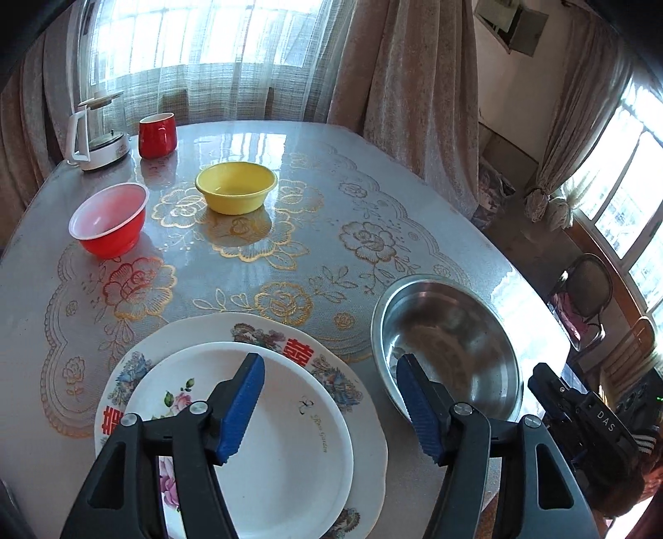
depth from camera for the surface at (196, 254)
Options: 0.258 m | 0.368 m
0.258 m
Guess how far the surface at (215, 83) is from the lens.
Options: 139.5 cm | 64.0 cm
64.0 cm
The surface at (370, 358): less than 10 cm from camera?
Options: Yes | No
No
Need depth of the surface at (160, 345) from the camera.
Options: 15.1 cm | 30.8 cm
15.1 cm
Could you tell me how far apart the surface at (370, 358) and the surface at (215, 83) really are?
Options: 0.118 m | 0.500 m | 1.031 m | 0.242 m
1.031 m
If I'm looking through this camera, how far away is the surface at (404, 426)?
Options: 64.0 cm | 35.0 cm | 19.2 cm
19.2 cm
